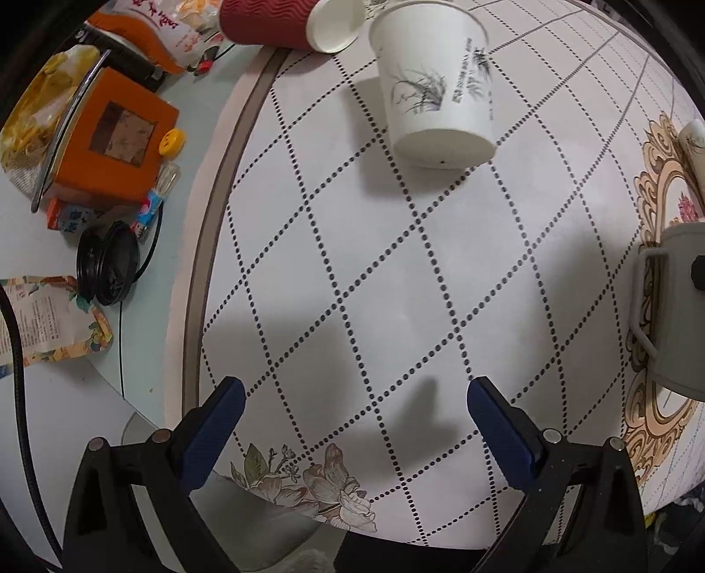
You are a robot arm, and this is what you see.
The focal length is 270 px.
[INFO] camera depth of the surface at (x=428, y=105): 9 centimetres
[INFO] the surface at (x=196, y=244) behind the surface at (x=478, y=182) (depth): 5 centimetres
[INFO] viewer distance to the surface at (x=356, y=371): 15 centimetres
